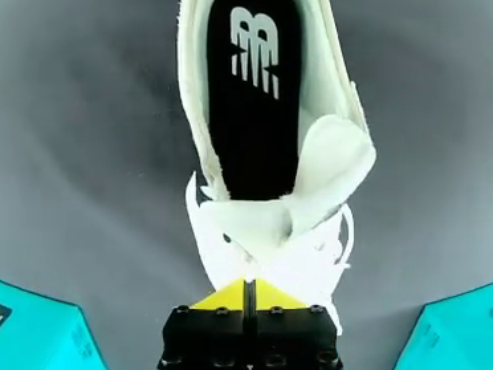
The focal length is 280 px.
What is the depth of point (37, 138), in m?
0.206
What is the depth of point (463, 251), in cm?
25.3
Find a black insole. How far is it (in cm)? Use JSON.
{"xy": [255, 40], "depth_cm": 16.0}
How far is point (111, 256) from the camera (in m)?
0.235
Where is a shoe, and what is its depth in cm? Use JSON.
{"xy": [272, 106], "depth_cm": 17.2}
